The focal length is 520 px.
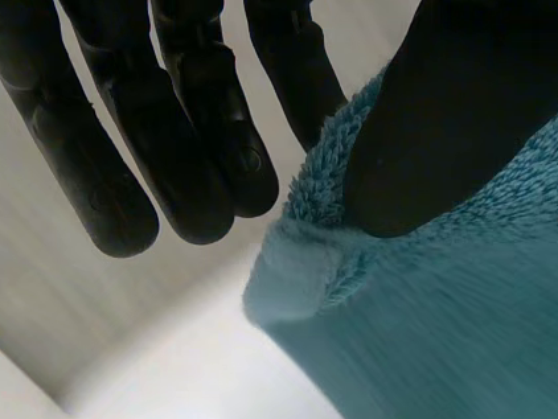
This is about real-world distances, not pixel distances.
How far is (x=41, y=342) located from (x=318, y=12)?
0.494 metres

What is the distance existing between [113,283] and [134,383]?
119mm

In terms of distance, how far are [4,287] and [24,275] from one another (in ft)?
0.084

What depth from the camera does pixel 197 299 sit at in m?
0.624

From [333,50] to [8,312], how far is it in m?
0.477

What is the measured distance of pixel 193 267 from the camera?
0.617 m

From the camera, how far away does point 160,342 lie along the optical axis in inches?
23.76

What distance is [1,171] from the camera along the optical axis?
0.543 metres

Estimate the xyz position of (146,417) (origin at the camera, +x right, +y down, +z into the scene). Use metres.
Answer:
(-0.125, 0.196, 0.471)

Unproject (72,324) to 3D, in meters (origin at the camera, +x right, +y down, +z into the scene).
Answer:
(-0.243, 0.135, 0.592)

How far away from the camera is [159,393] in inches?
19.60

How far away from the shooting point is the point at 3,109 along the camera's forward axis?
0.532 m

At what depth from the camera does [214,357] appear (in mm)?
494

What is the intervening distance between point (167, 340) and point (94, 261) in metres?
0.125

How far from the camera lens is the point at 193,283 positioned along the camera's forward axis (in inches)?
24.41

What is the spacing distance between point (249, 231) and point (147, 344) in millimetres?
185

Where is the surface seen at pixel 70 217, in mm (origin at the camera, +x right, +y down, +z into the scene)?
(-232, 9, 570)

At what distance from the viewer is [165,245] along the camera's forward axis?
60.3 cm
